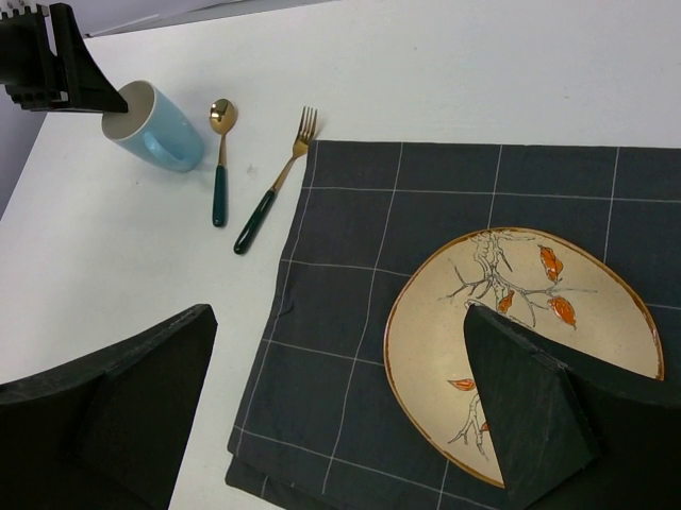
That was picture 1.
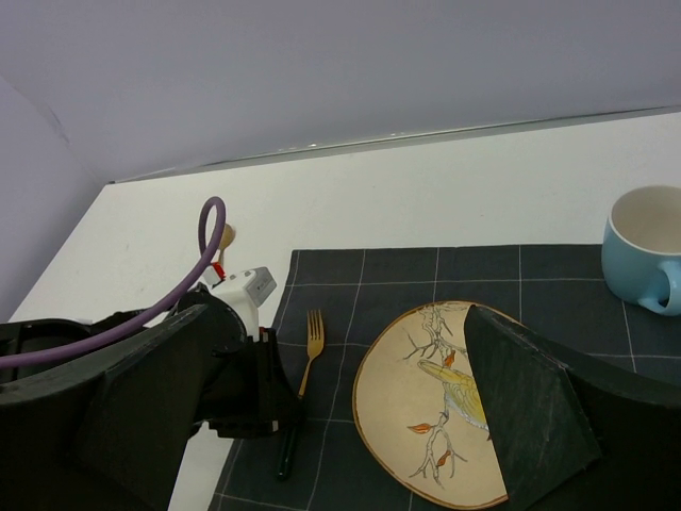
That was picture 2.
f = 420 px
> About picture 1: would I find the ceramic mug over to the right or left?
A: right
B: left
B
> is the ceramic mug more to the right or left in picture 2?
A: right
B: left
A
